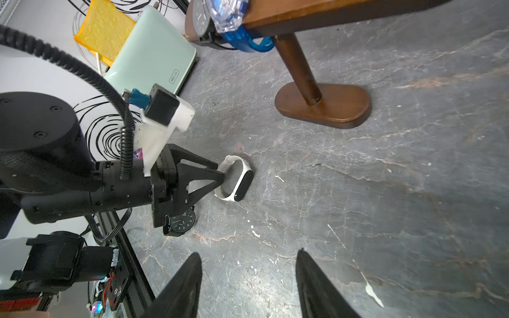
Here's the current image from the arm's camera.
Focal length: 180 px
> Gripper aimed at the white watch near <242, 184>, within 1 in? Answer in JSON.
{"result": false}
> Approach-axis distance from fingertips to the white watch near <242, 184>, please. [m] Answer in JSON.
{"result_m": 0.147}
